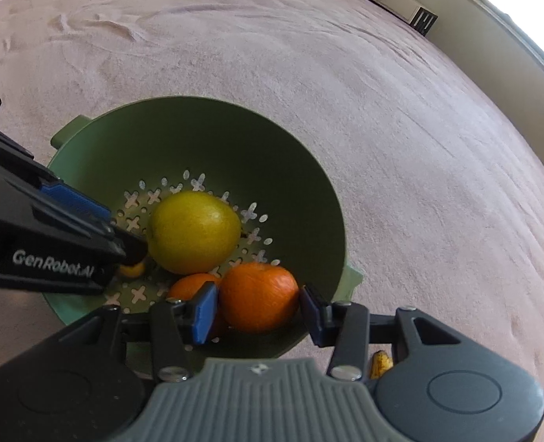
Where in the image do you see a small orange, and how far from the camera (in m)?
(189, 282), 0.179 m

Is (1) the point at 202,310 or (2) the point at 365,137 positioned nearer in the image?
(1) the point at 202,310

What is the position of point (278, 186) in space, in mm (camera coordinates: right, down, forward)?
(6, -28, 242)

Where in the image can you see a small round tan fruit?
[131, 268]

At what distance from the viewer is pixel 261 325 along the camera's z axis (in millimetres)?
138

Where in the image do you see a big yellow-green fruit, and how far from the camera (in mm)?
(194, 235), 188 mm

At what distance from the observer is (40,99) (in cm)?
25.3

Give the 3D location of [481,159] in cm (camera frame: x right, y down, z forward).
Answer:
(48.8, -14.2, 54.9)

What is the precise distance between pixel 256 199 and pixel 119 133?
0.426ft

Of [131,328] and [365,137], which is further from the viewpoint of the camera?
[365,137]

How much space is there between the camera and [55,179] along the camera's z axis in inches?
5.15

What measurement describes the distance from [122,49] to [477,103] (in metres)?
1.106

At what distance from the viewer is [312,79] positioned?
0.444 metres

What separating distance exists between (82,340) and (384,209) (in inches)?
13.03

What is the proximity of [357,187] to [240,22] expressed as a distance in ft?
1.396

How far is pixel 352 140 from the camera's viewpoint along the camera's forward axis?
389mm

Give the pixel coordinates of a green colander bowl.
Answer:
(304, 206)

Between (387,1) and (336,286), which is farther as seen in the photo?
(387,1)

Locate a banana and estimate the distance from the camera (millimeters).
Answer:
(380, 363), 218 millimeters

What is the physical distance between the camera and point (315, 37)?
0.571m

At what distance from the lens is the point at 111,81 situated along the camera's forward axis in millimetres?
301

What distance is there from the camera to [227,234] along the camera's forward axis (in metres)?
0.202
